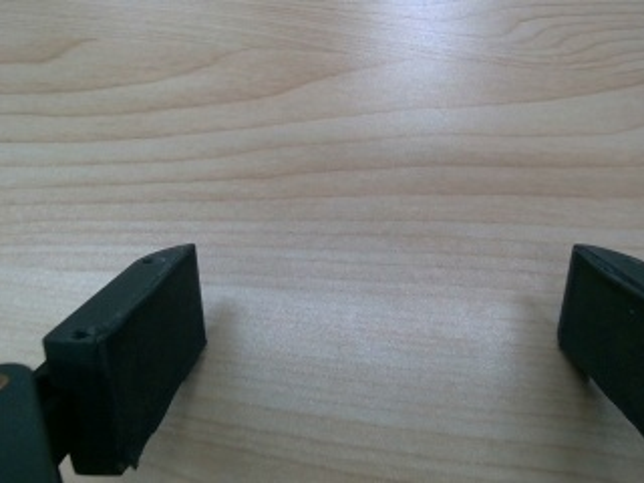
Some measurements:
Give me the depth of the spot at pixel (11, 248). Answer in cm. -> Its depth is about 11.7 centimeters.
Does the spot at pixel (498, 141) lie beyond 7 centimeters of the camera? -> yes
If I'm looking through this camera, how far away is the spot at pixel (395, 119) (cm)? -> 13.1 centimeters from the camera.
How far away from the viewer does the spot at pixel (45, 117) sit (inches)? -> Maybe 5.4 inches.
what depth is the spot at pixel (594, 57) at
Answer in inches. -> Roughly 5.5 inches from the viewpoint.
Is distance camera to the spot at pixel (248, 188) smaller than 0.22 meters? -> yes
